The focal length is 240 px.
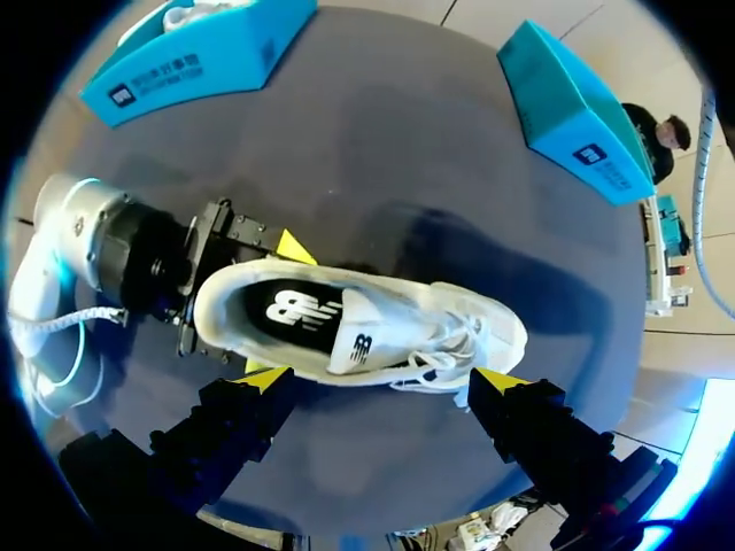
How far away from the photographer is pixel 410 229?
250mm

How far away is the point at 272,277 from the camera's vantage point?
133 millimetres

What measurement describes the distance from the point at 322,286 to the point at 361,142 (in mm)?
173

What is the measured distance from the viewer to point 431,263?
25.3cm

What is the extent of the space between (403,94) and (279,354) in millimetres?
338

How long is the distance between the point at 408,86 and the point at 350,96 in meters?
0.09

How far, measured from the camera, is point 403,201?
0.25m

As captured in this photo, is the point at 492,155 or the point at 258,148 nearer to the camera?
the point at 258,148

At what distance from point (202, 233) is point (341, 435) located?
239mm

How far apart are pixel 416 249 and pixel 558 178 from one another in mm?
318

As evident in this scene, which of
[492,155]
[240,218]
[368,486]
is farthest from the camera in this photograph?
[492,155]

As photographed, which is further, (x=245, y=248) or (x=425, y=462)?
(x=425, y=462)

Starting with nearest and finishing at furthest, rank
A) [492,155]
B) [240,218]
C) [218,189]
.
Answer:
[240,218] → [218,189] → [492,155]

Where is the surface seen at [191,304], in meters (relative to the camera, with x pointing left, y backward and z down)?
(0.148, -0.143, 0.017)

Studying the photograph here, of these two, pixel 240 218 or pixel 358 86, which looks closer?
pixel 240 218

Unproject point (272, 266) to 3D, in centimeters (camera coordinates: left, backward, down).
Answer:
(6.5, -13.2, -0.9)

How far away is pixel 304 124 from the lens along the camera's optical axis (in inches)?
8.95

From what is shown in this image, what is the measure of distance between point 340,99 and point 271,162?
0.12 metres

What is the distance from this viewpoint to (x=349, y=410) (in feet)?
0.75

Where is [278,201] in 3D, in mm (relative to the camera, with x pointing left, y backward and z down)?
(107, -220, -83)

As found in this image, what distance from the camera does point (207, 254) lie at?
0.15m

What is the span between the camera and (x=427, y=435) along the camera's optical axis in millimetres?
246

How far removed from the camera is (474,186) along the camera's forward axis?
0.27 m
